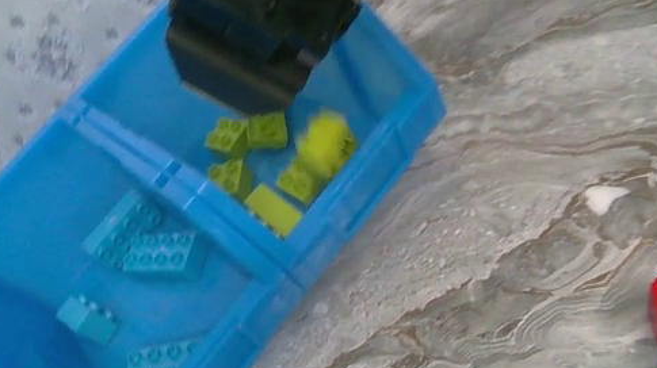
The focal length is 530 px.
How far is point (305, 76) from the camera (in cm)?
22.6
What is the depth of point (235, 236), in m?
0.296
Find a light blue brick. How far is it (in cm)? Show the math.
Location: (168, 253)
Edge pixels: (165, 233), (165, 276)
Span in the image = 276 - 233 = 43 px
Real span: about 3.4 cm
Distance from the camera = focal length * real span / span in the image = 530 * 3.4 / 43 = 41.9 cm
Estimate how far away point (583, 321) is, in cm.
27.1
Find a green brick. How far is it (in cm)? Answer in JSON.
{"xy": [232, 176], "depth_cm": 41.9}
